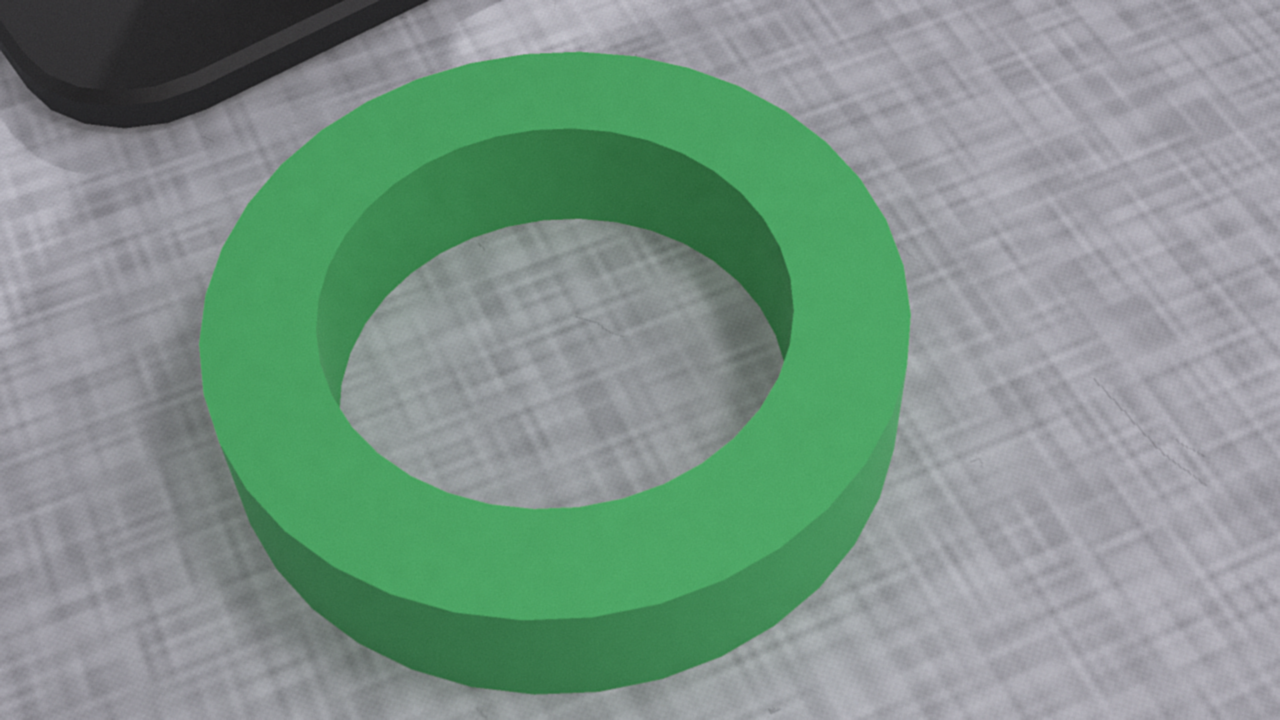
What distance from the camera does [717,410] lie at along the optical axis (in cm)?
31.4

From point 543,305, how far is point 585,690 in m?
0.075

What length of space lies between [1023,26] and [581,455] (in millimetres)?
130

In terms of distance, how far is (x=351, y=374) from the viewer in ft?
1.051

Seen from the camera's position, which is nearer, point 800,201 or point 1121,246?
point 800,201

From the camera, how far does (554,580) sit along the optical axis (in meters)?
0.268

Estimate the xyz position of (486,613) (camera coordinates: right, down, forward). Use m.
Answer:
(-0.022, 0.036, 0.265)

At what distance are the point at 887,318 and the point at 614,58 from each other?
0.239 feet

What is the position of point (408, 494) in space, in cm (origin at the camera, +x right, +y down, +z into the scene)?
(-3.4, 2.0, 27.7)

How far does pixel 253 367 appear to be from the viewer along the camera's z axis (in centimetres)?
29.2

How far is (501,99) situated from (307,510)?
0.284ft

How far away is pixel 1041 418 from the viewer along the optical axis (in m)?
0.311

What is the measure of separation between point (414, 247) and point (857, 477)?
0.095 meters

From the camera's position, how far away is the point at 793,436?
282 mm

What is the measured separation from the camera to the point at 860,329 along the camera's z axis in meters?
0.293

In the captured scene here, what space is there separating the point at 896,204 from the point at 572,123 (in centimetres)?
6.2

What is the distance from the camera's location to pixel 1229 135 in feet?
1.139

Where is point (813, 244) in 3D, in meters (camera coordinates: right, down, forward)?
(0.028, -0.019, 0.303)

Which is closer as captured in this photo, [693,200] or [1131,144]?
[693,200]

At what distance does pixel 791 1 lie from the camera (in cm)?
37.1

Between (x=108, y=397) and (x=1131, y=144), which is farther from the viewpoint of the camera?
(x=1131, y=144)
